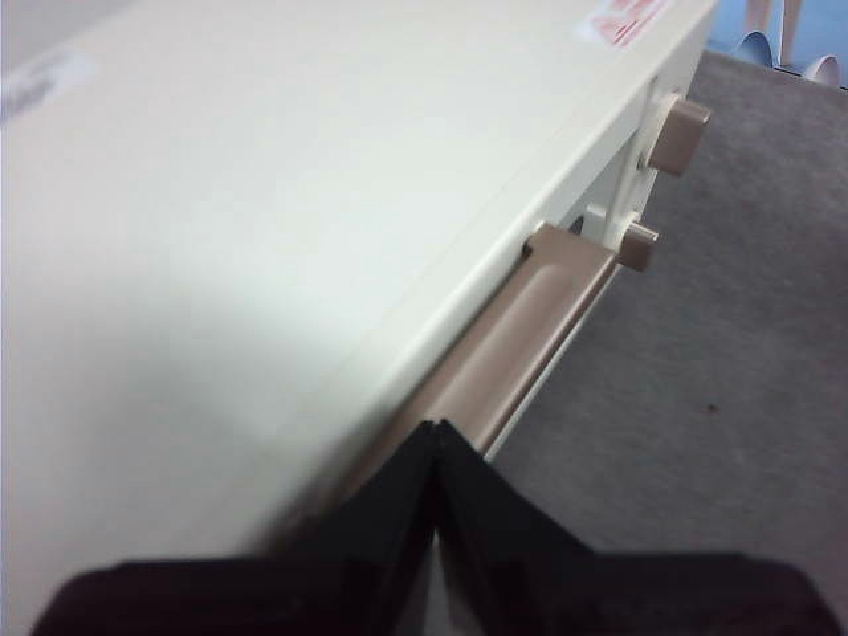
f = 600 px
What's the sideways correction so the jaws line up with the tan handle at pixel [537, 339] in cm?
Right: 3.0cm
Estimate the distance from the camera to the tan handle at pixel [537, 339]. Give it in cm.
About 17.8cm
